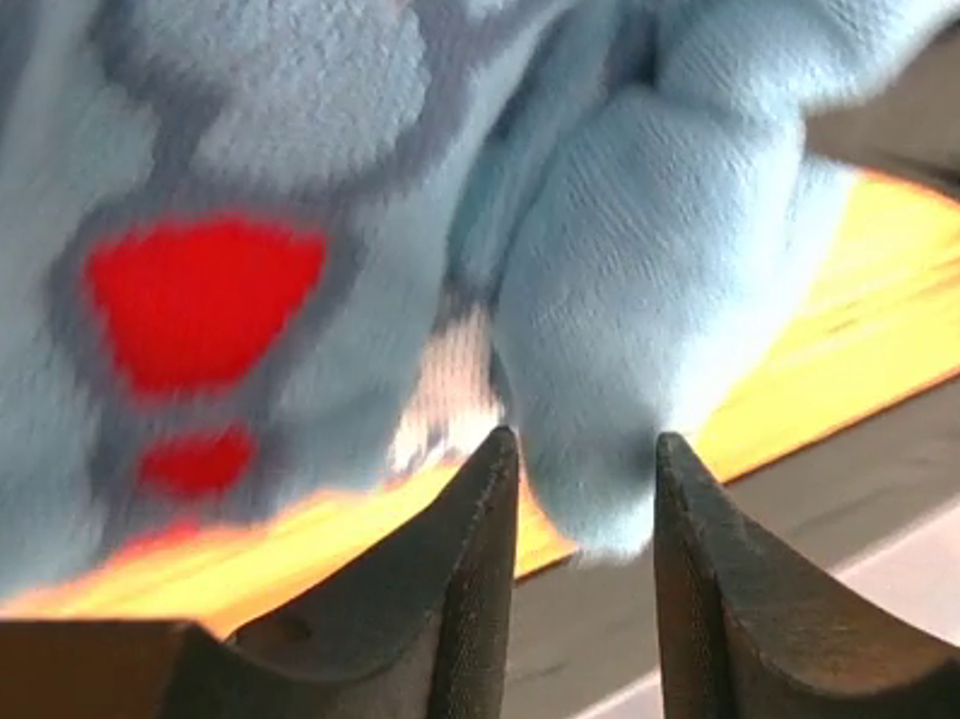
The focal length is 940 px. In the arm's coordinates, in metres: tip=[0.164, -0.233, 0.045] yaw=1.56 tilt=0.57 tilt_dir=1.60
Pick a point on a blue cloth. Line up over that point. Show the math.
Blue cloth: at (230, 63)
Where the gripper would land: (585, 454)
Error right in the picture ≈ -0.028 m
Error up in the picture ≈ 0.061 m
Picture right, in the arm's axes = (cos(yaw), sin(yaw)) = (cos(1.56), sin(1.56)) = (0.011, 1.000)
Picture up, in the arm's axes = (-sin(yaw), cos(yaw)) = (-1.000, 0.011)
Move = error right · picture right + error up · picture up = -0.028 · (0.011, 1.000) + 0.061 · (-1.000, 0.011) = (-0.061, -0.027) m
Target = tip + move = (0.164, -0.233) + (-0.061, -0.027) = (0.103, -0.260) m
Length of the move = √((-0.061)² + (-0.027)²) = 0.067 m
Lined up already (within 0.02 m)? 0.067 ≥ 0.02, so no
